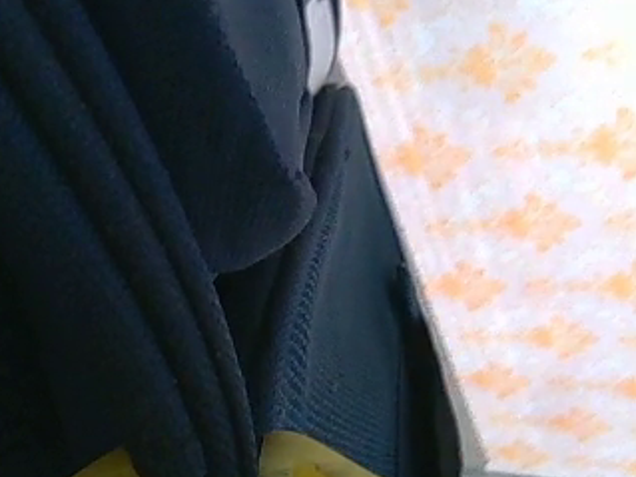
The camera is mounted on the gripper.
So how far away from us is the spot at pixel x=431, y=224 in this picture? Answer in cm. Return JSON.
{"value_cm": 60.5}
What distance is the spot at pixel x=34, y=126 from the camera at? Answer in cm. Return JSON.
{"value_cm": 7.3}
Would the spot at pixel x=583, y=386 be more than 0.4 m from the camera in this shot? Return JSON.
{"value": true}
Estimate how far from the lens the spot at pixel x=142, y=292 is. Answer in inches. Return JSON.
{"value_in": 3.0}
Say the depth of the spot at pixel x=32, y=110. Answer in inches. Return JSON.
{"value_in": 2.9}
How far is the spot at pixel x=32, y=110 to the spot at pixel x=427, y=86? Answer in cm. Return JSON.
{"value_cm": 45.2}
